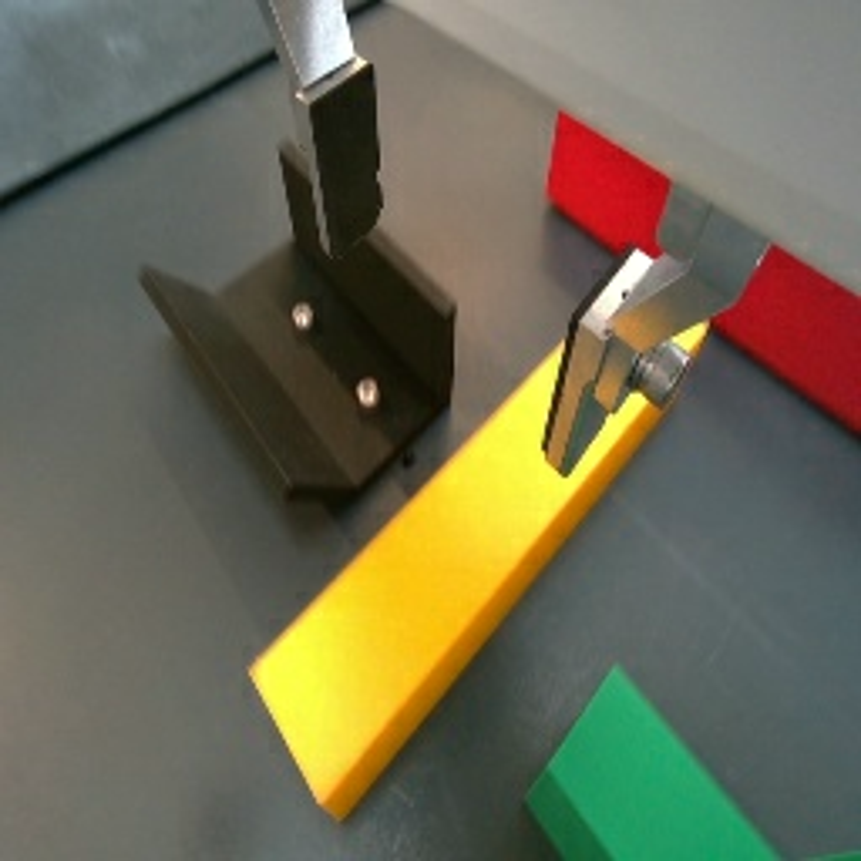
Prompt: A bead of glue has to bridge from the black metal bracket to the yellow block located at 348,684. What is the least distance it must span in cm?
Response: Roughly 3.0 cm.

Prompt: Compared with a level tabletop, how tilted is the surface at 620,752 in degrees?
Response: Roughly 2°.

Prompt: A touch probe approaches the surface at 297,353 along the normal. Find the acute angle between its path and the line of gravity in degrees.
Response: Roughly 1°.

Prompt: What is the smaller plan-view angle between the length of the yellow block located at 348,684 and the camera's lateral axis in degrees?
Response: Roughly 42°.

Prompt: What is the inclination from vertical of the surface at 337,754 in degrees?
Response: Roughly 89°.

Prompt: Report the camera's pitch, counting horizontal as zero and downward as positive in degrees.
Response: Roughly 55°.

